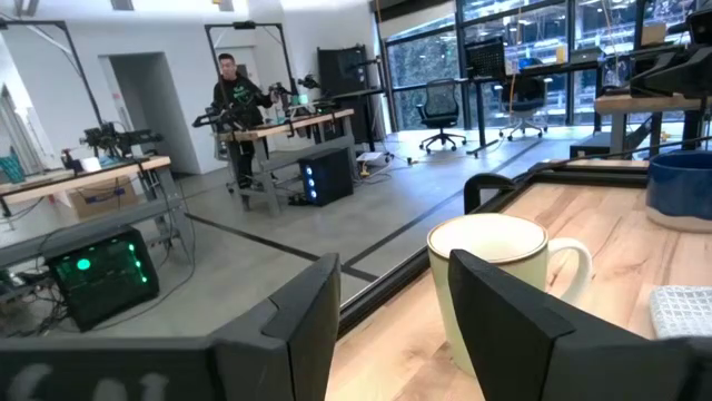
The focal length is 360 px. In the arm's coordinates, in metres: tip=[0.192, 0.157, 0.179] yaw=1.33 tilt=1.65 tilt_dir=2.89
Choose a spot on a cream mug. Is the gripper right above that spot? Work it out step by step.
Cream mug: at (503, 238)
Going straight down, the gripper lands: below the picture
Error right in the picture ≈ 0.092 m
Error up in the picture ≈ 0.165 m
Picture right, in the arm's axes = (cos(yaw), sin(yaw)) = (cos(1.33), sin(1.33)) = (0.238, 0.971)
Picture up, in the arm's axes = (-sin(yaw), cos(yaw)) = (-0.971, 0.238)
Move = error right × picture right + error up × picture up = 0.092 × (0.238, 0.971) + 0.165 × (-0.971, 0.238) = (-0.138, 0.129) m
New position = tip + move = (0.192, 0.157) + (-0.138, 0.129) = (0.054, 0.286) m
Length of the move = √((-0.138)² + 0.129²) = 0.189 m
Lined up (within 0.02 m)? 0.189 ≥ 0.02, so no
